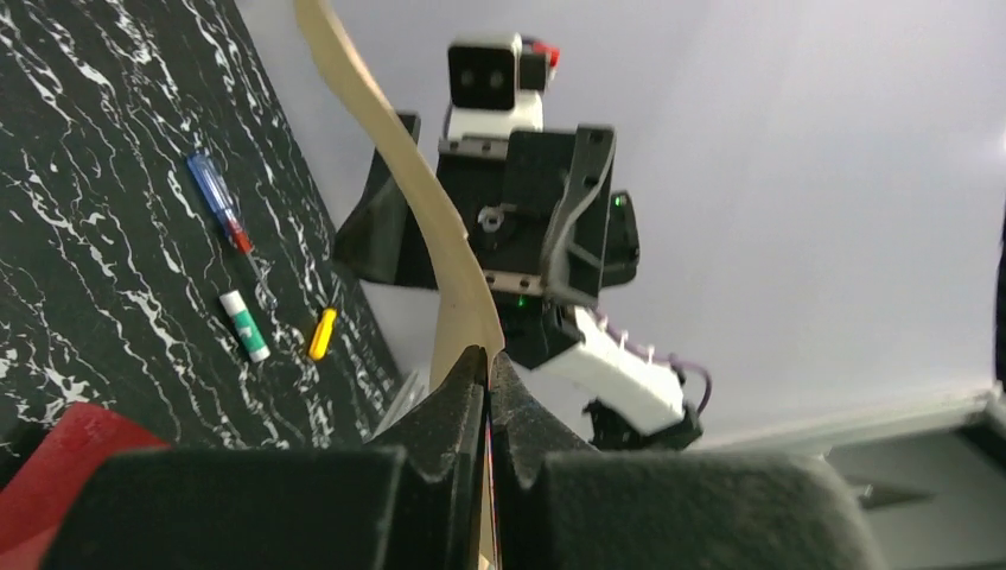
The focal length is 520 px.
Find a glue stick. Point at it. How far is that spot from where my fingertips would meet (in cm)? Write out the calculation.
Where the fingertips would meet: pixel (485, 351), depth ≈ 14.9 cm
Glue stick: pixel (231, 302), depth ≈ 55.5 cm
Ahead = object depth − fingertip depth = 55.5 − 14.9 = 40.6 cm
Right of the fingertips ≈ -28.2 cm
Down from the fingertips ≈ -0.4 cm
Distance = √(ahead² + right² + down²) = √(40.6² + (-28.2)² + (-0.4)²) = 49.4 cm
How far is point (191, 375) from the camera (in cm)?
49.6
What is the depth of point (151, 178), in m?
0.52
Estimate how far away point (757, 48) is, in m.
0.69
